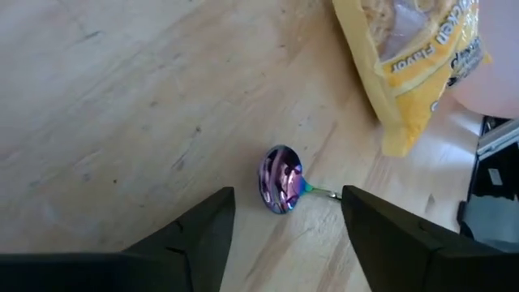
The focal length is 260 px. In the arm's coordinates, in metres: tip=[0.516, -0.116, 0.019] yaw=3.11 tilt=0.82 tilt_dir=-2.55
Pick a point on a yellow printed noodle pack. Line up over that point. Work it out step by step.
Yellow printed noodle pack: pixel (413, 37)
Going straight down, the gripper lands at: (283, 194)
Error right in the image ~ 0.072 m
Error up in the image ~ 0.082 m
Image right, in the arm's axes = (cos(yaw), sin(yaw)) = (cos(3.11), sin(3.11)) = (-1.000, 0.032)
Image up, in the arm's axes = (-sin(yaw), cos(yaw)) = (-0.032, -1.000)
Move = error right * image right + error up * image up = 0.072 * (-1.000, 0.032) + 0.082 * (-0.032, -1.000) = (-0.075, -0.080) m
New position = tip + move = (0.516, -0.116) + (-0.075, -0.080) = (0.441, -0.196) m
Length of the move = sqrt((-0.075)**2 + (-0.080)**2) = 0.110 m
Already lined up (within 0.02 m)? 0.110 >= 0.02, so no
